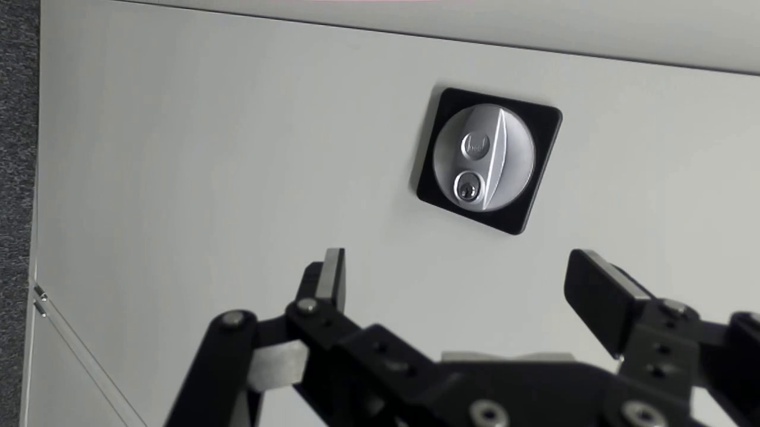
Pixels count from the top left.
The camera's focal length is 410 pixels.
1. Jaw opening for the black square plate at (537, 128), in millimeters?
91 millimeters
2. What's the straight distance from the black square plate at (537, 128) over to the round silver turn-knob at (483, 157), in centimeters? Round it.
Roughly 4 centimeters.
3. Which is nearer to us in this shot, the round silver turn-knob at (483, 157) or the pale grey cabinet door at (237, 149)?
It looks like the round silver turn-knob is nearer.
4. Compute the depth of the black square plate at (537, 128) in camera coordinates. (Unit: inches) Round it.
About 11 inches.
